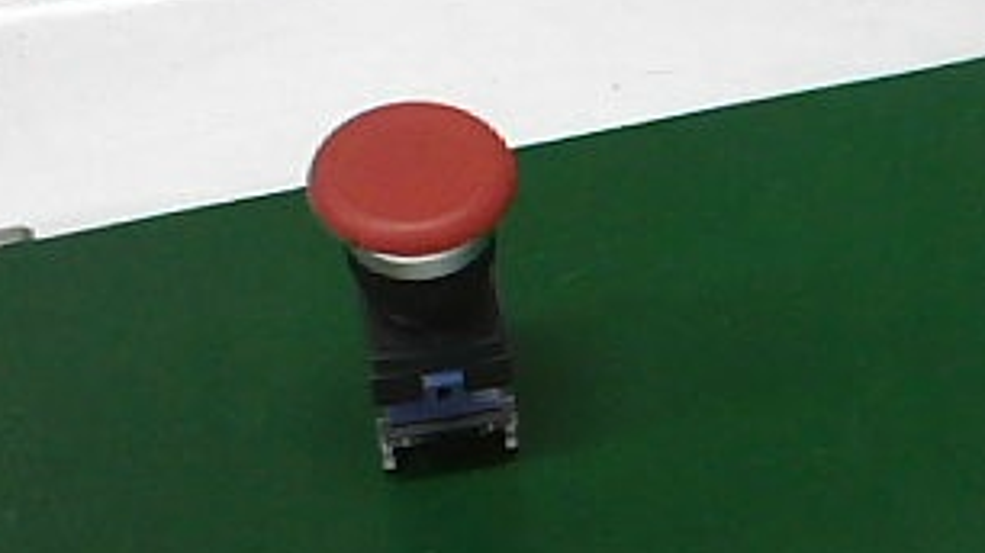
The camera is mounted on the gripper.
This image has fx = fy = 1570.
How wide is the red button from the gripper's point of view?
36 millimetres

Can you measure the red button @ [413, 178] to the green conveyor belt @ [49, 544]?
116 millimetres

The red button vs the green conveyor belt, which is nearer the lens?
the red button

